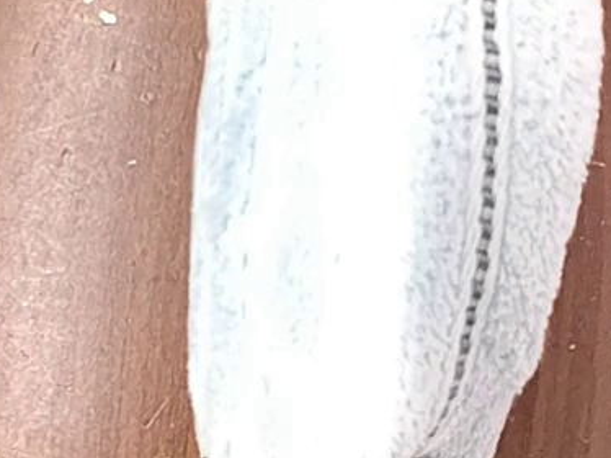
(1) the depth at pixel (92,303)?
Solution: 114 mm
(2) Camera-to-pixel (156,323) range?
Solution: 115 mm
(3) Is the camera more than 200 mm away from pixel (89,118)? (Y/N)
Solution: N
(4) In this image, is pixel (108,144) over 65 mm away from the camera? (Y/N)
Solution: Y
(5) Estimate how far from the lens pixel (160,46) is.
Solution: 113 mm
(6) Distance of pixel (134,337) from camera < 150 mm? (Y/N)
Solution: Y
